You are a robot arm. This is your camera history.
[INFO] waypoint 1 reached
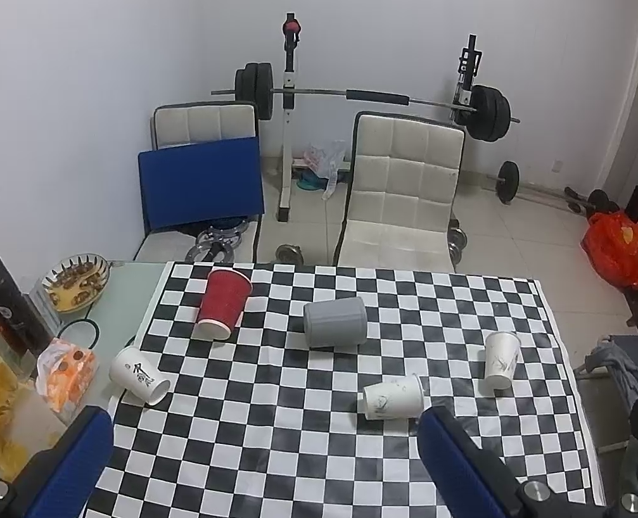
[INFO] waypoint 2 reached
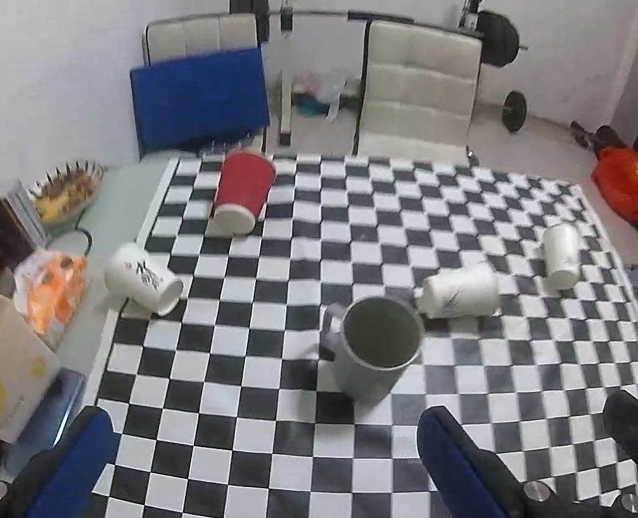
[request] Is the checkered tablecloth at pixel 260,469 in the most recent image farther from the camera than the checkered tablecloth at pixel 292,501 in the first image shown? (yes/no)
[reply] No.
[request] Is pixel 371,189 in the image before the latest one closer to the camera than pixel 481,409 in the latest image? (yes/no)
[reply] No.
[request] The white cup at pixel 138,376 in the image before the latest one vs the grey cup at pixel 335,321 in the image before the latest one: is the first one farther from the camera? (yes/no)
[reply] No.
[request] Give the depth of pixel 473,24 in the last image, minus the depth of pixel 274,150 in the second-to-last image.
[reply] -76.7 cm.
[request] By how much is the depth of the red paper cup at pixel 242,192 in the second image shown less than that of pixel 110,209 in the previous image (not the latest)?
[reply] 52.9 cm.
